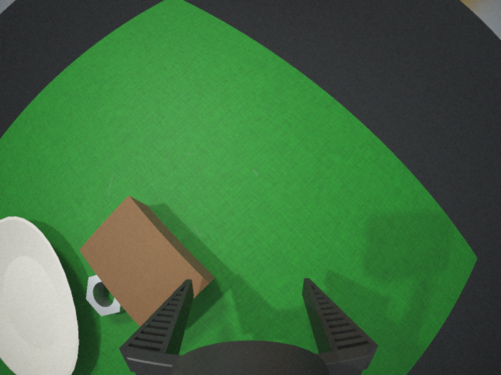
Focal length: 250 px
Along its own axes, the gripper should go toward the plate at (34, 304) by 20.7 cm to the left and 6.0 cm down.
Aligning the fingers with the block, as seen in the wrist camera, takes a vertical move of 0.7 cm up.
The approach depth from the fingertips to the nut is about 2.2 cm.
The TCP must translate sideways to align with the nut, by 11.9 cm to the left.
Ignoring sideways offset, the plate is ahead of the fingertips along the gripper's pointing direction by 1.3 cm.
